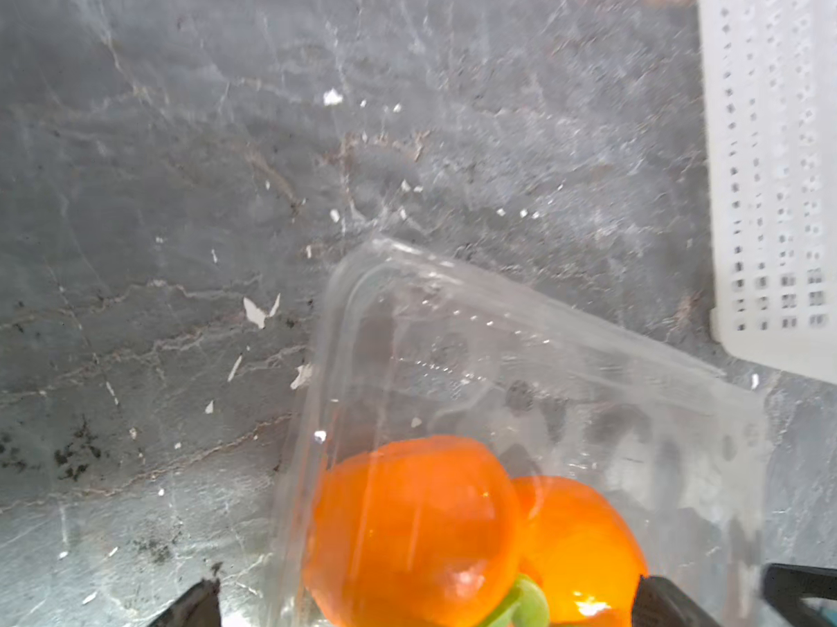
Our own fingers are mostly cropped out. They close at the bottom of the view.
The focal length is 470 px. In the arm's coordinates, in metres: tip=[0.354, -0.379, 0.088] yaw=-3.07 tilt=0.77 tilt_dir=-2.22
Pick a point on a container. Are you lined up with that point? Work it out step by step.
Container: at (444, 353)
Going straight down, the gripper lands at: (315, 529)
Offset right in the image ≈ 0.050 m
Offset up in the image ≈ 0.057 m
Image right, in the arm's axes = (cos(yaw), sin(yaw)) = (cos(-3.07), sin(-3.07)) = (-0.997, -0.072)
Image up, in the arm's axes = (-sin(yaw), cos(yaw)) = (0.072, -0.997)
Move = offset right × image right + offset up × image up = 0.050 × (-0.997, -0.072) + 0.057 × (0.072, -0.997) = (-0.046, -0.060) m
New position = tip + move = (0.354, -0.379) + (-0.046, -0.060) = (0.308, -0.439) m
Distance to move = √((-0.046)² + (-0.060)²) = 0.076 m
Lined up (within 0.02 m)? 0.076 ≥ 0.02, so no
